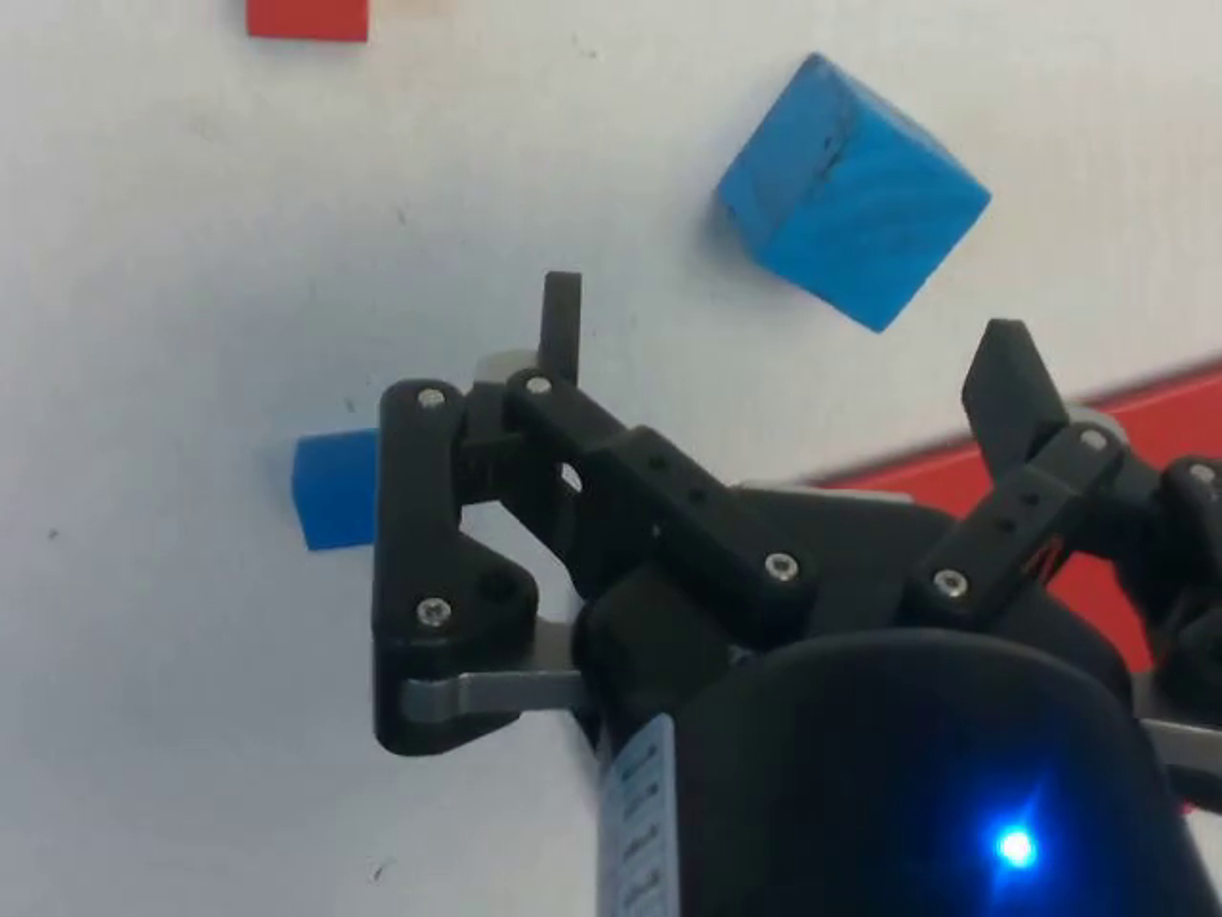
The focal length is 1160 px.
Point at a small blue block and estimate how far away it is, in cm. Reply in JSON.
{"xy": [842, 195], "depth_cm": 31.3}
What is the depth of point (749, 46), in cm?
33.9
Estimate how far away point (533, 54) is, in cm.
33.2
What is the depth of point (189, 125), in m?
0.33
